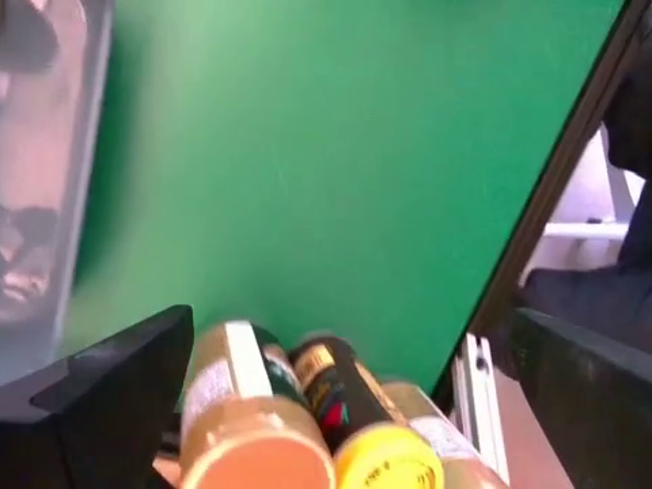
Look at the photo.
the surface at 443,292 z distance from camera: 11.5 inches
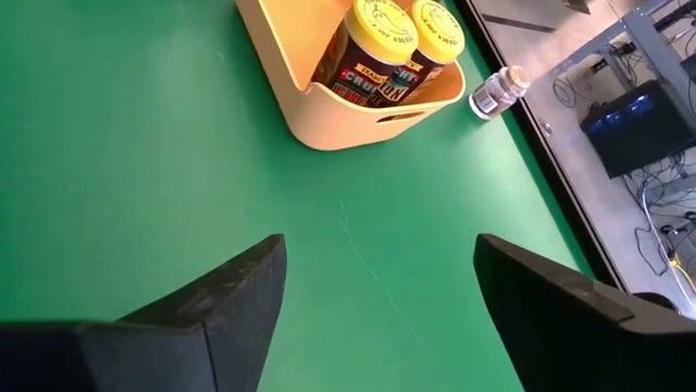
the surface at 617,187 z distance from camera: 92.4 inches
